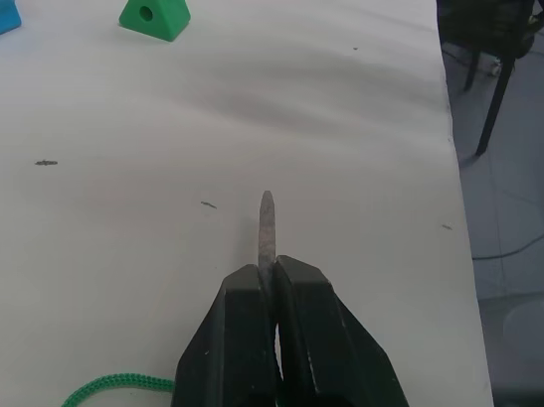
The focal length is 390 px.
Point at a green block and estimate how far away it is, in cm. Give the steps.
Location: (160, 19)
Opposite edges: (119, 20), (189, 20)
Span in pixels = 189 − 119 = 70 px
Physical span ≈ 3.9 cm
Depth = focal length × physical span / span in pixels = 390 × 3.9 / 70 = 21.7 cm
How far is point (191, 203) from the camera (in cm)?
14.7
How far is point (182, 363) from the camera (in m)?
0.068
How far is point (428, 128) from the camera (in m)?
0.203
